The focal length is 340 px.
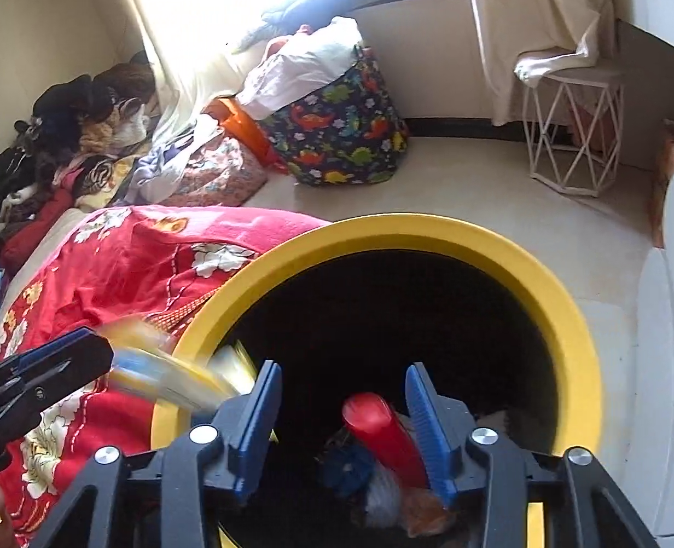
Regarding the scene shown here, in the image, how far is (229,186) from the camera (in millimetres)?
1441

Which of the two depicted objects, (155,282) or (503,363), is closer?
(503,363)

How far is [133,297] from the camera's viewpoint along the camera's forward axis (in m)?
0.36

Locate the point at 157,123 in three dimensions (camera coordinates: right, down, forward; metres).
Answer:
(-0.984, -0.829, 1.519)

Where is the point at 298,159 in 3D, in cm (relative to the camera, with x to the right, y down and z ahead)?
(-15.0, -44.7, 125.0)

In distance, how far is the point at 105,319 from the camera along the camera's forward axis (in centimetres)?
33.0

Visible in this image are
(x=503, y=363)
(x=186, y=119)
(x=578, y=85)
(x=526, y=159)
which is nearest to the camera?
(x=503, y=363)

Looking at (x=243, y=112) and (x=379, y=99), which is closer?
(x=379, y=99)

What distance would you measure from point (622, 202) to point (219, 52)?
1.87 metres

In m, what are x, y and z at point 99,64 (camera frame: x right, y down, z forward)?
(-1.812, -1.620, 1.690)

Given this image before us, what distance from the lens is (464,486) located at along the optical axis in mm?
60

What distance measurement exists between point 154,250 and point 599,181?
118.8 cm

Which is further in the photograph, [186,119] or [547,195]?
[186,119]

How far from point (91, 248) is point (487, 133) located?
1400 millimetres

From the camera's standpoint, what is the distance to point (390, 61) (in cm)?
116.2

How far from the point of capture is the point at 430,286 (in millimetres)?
251

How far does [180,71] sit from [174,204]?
0.76 m

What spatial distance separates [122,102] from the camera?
1.35m

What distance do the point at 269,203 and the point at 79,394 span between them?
1.26 metres

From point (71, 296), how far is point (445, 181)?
1152mm

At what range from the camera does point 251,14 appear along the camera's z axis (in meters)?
1.35

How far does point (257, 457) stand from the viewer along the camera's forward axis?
8.0 centimetres

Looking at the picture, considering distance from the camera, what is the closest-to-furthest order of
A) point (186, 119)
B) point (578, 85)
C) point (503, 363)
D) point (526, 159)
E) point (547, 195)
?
point (503, 363) < point (578, 85) < point (547, 195) < point (526, 159) < point (186, 119)
